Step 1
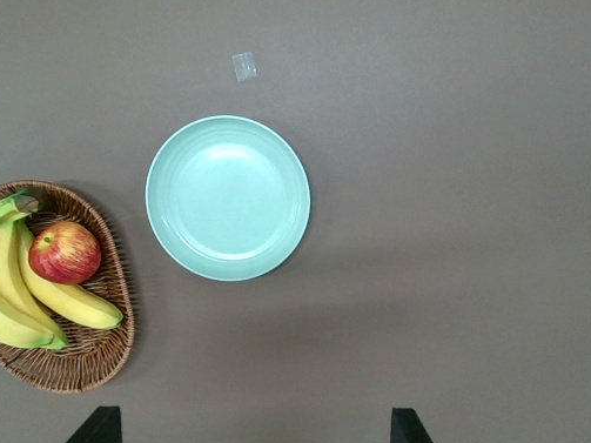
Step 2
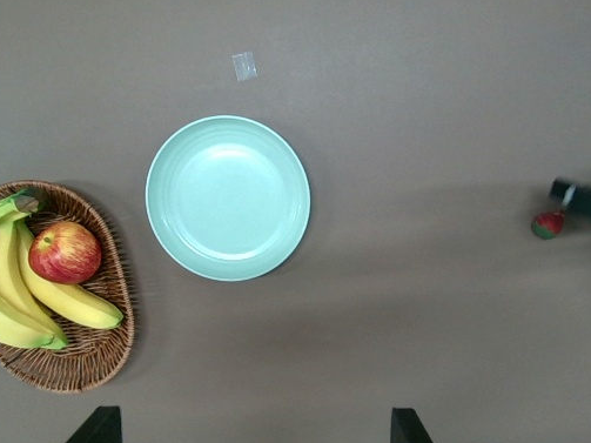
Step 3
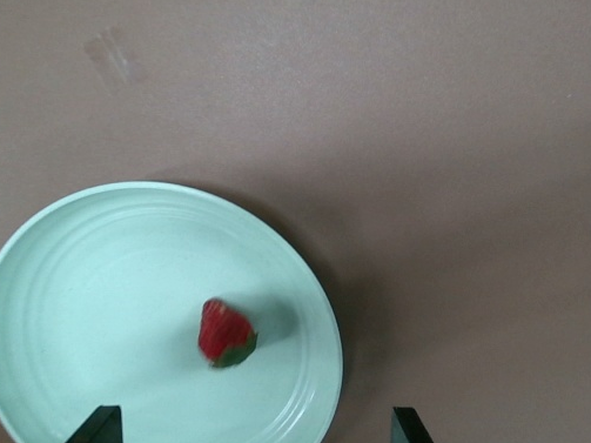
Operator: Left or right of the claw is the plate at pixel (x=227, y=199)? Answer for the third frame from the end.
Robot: left
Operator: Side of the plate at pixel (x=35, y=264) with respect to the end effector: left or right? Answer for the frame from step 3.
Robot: left
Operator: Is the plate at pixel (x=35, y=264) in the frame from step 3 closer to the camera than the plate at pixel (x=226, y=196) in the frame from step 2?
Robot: yep
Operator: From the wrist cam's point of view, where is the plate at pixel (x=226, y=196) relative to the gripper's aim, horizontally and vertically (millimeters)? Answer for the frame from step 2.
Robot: left 65 millimeters, up 86 millimeters
